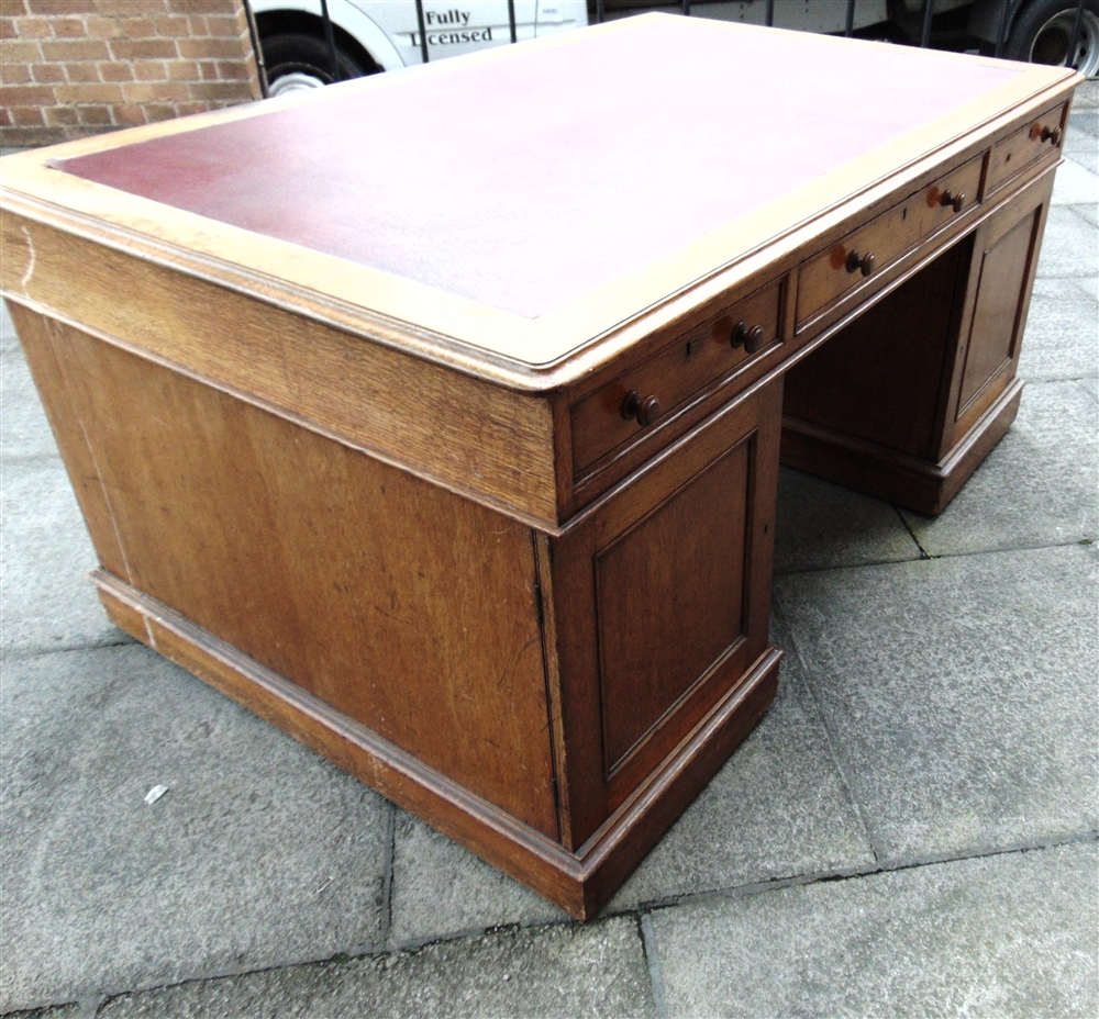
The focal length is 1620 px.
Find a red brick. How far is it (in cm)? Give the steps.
Pixel: (75, 49)
Edges: (42, 48), (107, 49)
Size in the image = √((107 − 42)² + (49 − 48)²) = 65 px
Actual size ≈ 19.7 cm
Distance = focal length × actual size ÷ size in the image = 1620 × 19.7 ÷ 65 = 491.0 cm
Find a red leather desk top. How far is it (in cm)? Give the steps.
Pixel: (547, 156)
Edges: (66, 169), (1016, 70)
Size in the image = √((1016 − 66)² + (169 − 70)²) = 955 px
Actual size ≈ 153.5 cm
Distance = focal length × actual size ÷ size in the image = 1620 × 153.5 ÷ 955 = 260.4 cm
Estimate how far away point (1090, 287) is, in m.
4.36
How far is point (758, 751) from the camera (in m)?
2.74
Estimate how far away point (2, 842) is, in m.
2.62
